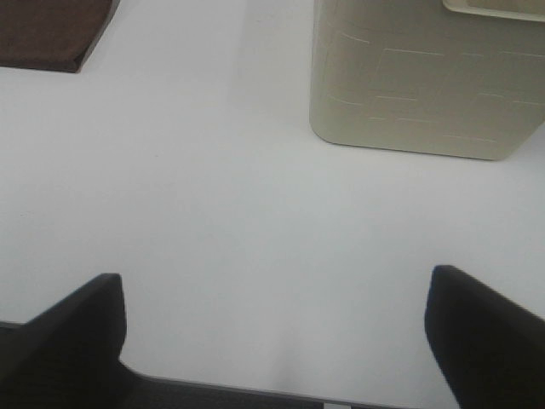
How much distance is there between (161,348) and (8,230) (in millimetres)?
169

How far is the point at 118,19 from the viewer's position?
52.4cm

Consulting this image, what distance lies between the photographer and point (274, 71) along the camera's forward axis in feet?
1.610

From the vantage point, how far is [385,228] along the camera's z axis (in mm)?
383

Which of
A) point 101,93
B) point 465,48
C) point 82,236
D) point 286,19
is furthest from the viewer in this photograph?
point 286,19

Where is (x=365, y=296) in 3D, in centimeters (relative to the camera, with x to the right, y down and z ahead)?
(7.6, 8.7, 34.7)

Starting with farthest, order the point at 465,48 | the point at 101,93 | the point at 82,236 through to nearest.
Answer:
the point at 101,93, the point at 82,236, the point at 465,48

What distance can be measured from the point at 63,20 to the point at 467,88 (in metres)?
0.451

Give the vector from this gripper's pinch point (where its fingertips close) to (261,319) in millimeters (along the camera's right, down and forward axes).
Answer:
(-9, 69, 213)

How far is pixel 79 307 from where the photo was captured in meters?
0.095

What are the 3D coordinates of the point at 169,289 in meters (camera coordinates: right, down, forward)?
(-0.082, 0.080, 0.342)

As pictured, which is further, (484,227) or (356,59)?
(484,227)

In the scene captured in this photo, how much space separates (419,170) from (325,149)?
0.309 feet

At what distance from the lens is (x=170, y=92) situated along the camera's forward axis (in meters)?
0.462

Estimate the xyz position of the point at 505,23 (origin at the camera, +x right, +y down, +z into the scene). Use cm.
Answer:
(15.4, -11.0, 28.4)

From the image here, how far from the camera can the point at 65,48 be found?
1.574ft

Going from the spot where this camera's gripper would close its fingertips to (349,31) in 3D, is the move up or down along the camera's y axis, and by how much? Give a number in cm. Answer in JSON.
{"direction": "up", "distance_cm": 14.7}

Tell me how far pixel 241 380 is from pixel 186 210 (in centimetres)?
15.0

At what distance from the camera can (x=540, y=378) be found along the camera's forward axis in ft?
0.246

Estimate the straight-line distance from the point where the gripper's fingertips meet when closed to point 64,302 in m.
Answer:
0.053

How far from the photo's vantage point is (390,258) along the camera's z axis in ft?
1.205

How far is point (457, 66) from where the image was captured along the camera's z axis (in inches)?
12.71

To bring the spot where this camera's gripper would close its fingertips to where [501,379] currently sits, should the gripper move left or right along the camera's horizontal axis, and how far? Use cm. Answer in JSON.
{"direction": "right", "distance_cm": 4.6}

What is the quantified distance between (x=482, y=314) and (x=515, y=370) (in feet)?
0.044

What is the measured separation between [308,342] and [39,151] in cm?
30.4

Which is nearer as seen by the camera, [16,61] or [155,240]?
[155,240]

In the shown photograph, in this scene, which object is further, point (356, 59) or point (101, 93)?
point (101, 93)
